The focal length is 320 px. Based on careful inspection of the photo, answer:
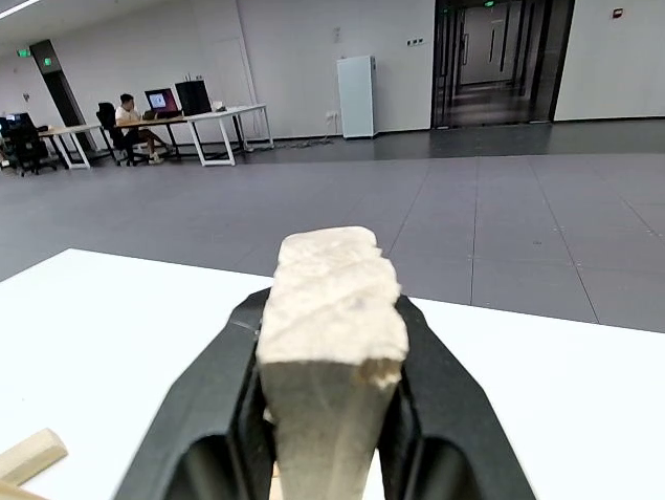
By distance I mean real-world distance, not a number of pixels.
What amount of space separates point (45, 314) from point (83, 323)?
85 mm

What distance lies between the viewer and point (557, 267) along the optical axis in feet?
4.70

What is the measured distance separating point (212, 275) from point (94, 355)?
0.611 feet

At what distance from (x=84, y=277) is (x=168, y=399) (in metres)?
0.65

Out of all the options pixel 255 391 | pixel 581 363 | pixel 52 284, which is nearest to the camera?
pixel 255 391

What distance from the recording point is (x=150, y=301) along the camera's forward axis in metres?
0.47

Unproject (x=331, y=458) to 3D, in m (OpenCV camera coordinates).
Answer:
(0.000, 0.045, 0.066)

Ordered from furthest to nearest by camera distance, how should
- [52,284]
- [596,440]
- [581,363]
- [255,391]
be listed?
[52,284]
[581,363]
[596,440]
[255,391]

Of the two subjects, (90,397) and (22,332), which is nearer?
(90,397)

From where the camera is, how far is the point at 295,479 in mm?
70

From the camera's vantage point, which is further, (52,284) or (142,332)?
(52,284)

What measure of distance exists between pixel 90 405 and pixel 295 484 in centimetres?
36.6

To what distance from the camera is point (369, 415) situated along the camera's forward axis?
6.0 cm

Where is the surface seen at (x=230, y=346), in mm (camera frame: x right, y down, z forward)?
(-20, 19, 63)

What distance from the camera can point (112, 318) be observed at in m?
0.45

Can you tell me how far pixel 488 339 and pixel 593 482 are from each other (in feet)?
0.46

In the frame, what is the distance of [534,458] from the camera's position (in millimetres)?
231

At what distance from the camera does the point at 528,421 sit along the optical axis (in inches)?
10.03

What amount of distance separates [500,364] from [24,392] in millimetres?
518

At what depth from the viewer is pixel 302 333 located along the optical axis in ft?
0.19

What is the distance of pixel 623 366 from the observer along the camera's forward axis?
287 mm

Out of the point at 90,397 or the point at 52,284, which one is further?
the point at 52,284

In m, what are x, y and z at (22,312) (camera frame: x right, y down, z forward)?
(-0.490, 0.099, 0.489)
